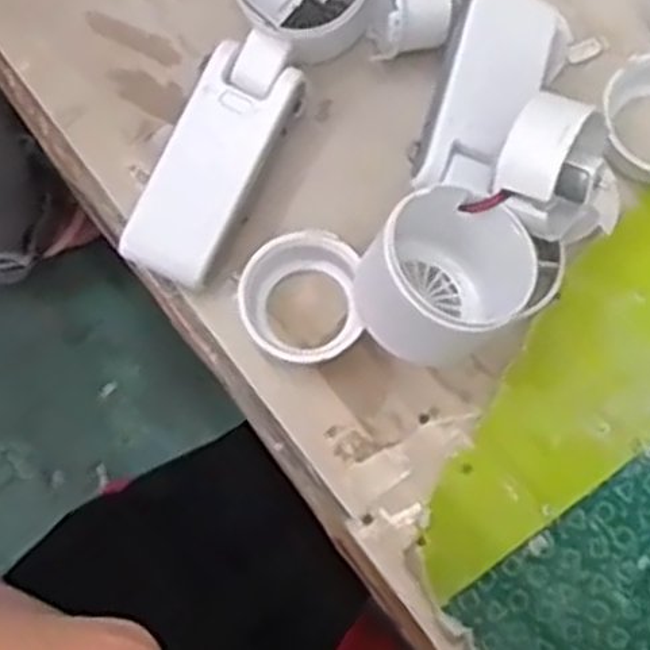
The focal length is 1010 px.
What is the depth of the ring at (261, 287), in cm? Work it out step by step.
Edges: (300, 230), (300, 364)
Physical span ≈ 5.6 cm
Span in the image = 364 - 230 = 134 px
Depth = focal length · physical span / span in the image = 1010 · 5.6 / 134 = 42.2 cm
